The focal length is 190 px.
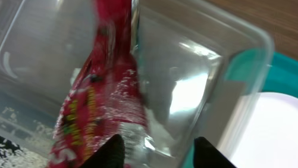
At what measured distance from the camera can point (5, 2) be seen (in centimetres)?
27.4

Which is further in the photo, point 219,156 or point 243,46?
point 243,46

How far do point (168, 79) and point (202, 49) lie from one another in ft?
0.212

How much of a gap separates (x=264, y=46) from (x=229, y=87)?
0.076m

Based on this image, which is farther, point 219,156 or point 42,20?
point 42,20

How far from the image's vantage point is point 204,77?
27.1 centimetres

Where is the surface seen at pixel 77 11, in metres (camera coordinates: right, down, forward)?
(-0.102, -0.104, 0.278)

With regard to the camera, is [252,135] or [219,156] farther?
[252,135]

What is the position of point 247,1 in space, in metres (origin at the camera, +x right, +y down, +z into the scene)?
(0.145, -0.121, 0.271)

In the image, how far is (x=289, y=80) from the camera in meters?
0.266

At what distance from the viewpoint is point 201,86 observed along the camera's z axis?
272 mm

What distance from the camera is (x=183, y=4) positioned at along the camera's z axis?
26.8 centimetres

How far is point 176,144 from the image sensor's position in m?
0.274

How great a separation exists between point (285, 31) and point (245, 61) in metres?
0.080

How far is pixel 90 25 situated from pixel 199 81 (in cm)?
17.6

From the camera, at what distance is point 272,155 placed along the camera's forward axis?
0.874 ft

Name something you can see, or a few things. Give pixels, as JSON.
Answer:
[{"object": "clear tub", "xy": [207, 46]}, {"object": "crinkled red wrapper", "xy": [97, 99]}]

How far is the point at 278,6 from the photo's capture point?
0.269 metres
